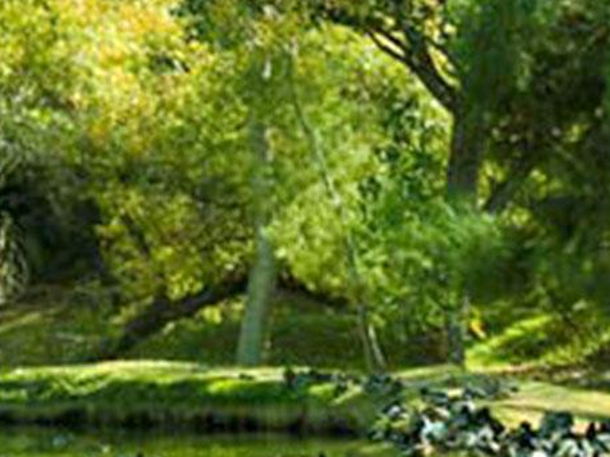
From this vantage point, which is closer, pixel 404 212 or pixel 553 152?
pixel 553 152

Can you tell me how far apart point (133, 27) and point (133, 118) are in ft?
7.04

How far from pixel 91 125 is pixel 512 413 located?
61.6 feet

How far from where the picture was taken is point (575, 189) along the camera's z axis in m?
32.5

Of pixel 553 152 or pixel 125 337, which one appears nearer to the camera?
pixel 553 152

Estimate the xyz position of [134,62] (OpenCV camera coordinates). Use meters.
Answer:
(-3.92, -3.82, 53.41)

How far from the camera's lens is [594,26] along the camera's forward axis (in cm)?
3238

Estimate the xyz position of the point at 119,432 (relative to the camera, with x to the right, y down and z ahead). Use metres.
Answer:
(-3.67, 4.04, 45.86)

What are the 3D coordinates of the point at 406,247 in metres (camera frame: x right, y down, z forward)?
(1.86, 0.34, 42.18)

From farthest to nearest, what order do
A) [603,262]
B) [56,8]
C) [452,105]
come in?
[56,8], [452,105], [603,262]

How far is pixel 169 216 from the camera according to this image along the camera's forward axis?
5370cm

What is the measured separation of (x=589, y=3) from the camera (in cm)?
3171

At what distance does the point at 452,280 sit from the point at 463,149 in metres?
6.83

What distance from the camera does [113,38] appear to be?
53.0 m

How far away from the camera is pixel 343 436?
4196 cm

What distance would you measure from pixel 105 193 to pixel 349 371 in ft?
25.7

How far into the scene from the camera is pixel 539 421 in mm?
36196

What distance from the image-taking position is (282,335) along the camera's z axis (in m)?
59.8

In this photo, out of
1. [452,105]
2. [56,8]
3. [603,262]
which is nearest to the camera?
[603,262]

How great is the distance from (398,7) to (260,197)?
1135 cm

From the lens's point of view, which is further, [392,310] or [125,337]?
[125,337]

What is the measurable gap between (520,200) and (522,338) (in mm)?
20711

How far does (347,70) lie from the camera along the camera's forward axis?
1916 inches
